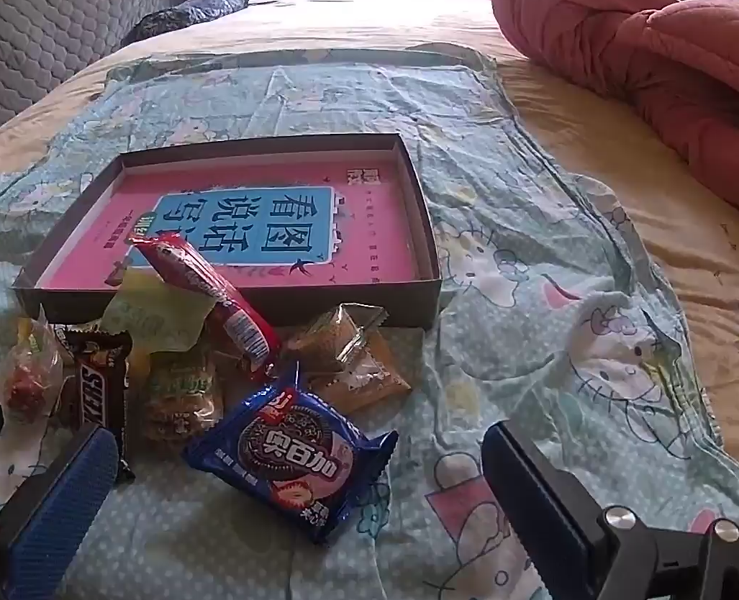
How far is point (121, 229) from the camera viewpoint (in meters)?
0.345

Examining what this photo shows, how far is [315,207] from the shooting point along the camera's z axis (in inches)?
14.57

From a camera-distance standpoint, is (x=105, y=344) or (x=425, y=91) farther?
(x=425, y=91)

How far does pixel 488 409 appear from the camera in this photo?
0.225 metres

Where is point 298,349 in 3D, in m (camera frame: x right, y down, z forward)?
(-0.037, 0.026, 0.227)

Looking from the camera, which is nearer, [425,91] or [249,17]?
[425,91]

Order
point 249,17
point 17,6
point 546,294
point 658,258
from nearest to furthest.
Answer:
point 546,294 < point 658,258 < point 17,6 < point 249,17

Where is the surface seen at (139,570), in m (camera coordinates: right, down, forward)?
(-0.098, 0.123, 0.151)

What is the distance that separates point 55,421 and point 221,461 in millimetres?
123

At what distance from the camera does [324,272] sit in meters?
0.307

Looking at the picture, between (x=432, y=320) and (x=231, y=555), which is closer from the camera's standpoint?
(x=231, y=555)

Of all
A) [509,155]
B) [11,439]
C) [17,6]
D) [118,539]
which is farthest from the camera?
[17,6]

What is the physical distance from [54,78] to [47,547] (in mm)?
1104

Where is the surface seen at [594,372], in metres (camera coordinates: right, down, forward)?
(0.146, 0.045, 0.256)

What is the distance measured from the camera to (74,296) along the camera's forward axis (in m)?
0.246

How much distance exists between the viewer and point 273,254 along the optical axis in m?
0.320

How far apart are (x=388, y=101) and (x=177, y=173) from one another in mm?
306

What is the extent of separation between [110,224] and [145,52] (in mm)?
736

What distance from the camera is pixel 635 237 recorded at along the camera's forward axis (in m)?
0.350

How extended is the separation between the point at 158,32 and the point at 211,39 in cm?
33.2

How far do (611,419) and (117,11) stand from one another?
4.802 ft

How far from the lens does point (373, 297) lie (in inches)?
10.23

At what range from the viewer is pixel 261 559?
6.49 inches
